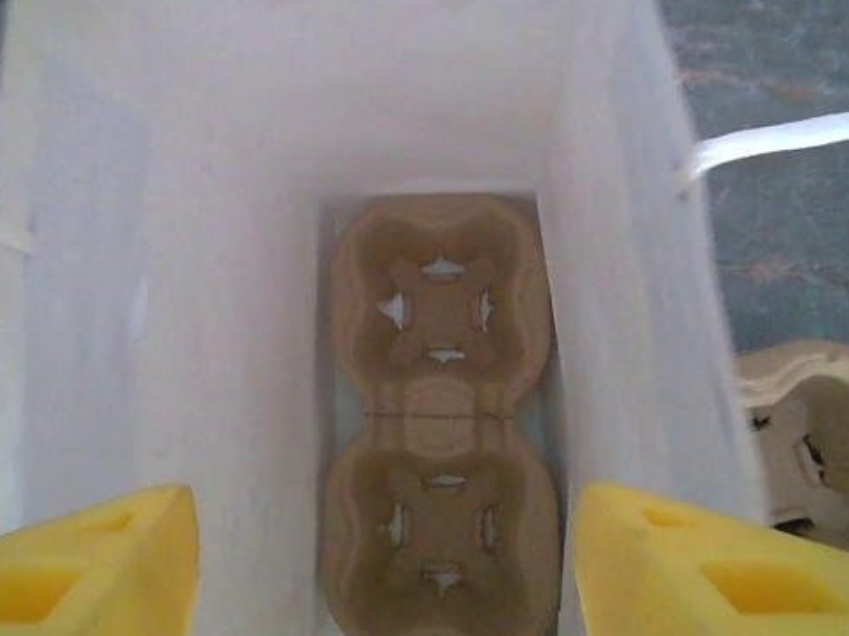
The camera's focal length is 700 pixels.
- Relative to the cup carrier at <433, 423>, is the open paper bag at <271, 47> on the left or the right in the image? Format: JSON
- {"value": "left"}
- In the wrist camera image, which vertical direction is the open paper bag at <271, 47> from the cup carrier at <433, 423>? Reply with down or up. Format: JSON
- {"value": "up"}
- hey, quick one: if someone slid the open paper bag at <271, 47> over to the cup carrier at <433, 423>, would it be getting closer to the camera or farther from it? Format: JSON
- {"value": "farther"}
